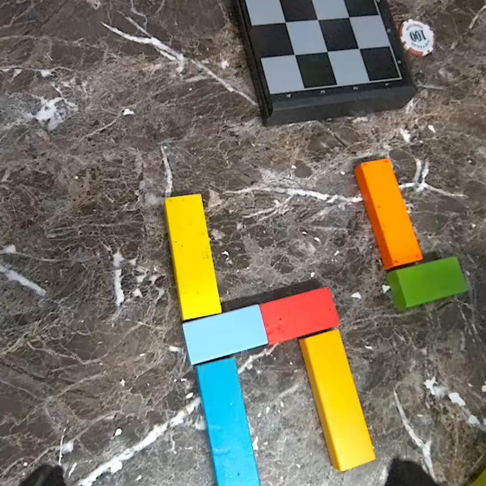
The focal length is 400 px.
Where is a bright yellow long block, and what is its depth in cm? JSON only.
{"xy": [322, 347], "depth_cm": 30.2}
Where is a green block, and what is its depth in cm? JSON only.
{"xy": [428, 281], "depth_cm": 33.1}
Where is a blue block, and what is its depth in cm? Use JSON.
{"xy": [220, 389], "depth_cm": 28.3}
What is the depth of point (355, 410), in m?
0.294
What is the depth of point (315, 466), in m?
0.295
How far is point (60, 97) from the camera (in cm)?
33.3
